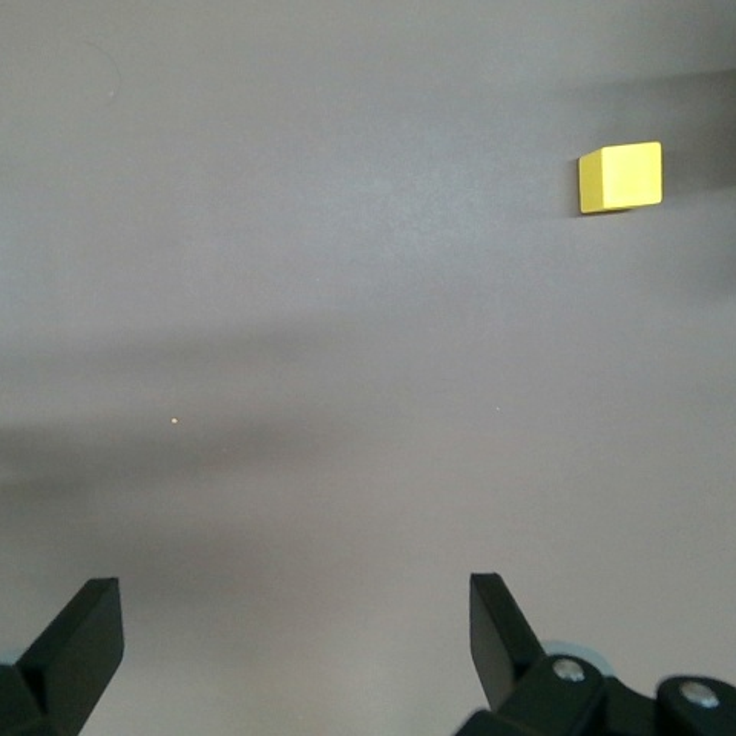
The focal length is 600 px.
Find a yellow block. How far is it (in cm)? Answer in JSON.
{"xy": [618, 175], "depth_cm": 48.8}
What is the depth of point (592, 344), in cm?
56.2
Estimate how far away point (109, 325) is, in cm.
56.0
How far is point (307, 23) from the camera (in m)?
0.52
